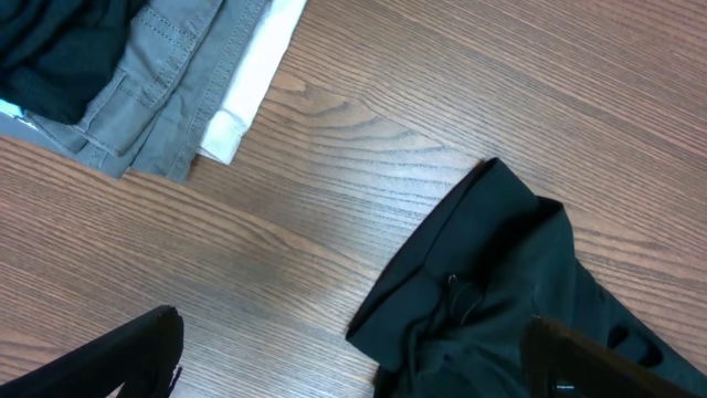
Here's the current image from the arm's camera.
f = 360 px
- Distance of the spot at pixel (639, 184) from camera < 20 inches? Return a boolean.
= True
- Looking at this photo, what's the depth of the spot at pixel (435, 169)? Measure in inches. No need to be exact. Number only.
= 13
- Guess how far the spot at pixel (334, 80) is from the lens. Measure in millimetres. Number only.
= 311
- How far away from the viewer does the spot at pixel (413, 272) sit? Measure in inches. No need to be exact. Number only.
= 13
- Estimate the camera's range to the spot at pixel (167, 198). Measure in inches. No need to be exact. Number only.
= 12
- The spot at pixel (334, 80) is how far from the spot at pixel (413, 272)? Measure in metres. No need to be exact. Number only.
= 0.18
